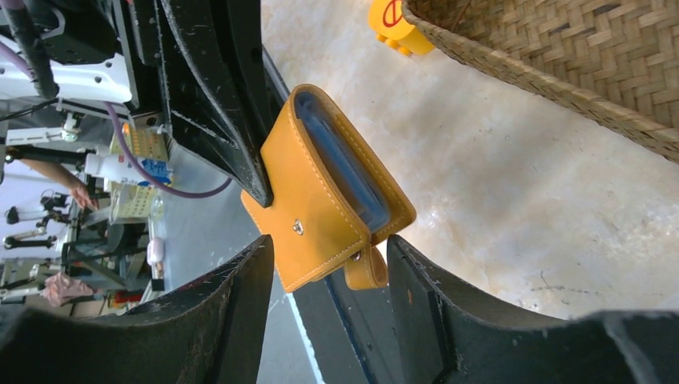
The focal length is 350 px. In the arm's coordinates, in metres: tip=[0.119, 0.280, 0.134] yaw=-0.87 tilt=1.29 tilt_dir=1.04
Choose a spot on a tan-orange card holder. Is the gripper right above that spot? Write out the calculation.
Tan-orange card holder: pixel (317, 228)
Where the gripper would land: (331, 242)
Gap right in the image ~ -0.008 m
Gap up in the image ~ 0.007 m
Image right, in the arm's axes = (cos(yaw), sin(yaw)) = (cos(-0.87), sin(-0.87)) = (0.645, -0.764)
Image up, in the arm's axes = (-sin(yaw), cos(yaw)) = (0.764, 0.645)
Move = gap right * image right + gap up * image up = -0.008 * (0.645, -0.764) + 0.007 * (0.764, 0.645) = (0.000, 0.011) m
Target = tip + move = (0.119, 0.280) + (0.000, 0.011) = (0.119, 0.291) m
Distance to move = sqrt(0.000**2 + 0.011**2) = 0.011 m
Lined up (within 0.02 m)? 0.011 < 0.02, so yes
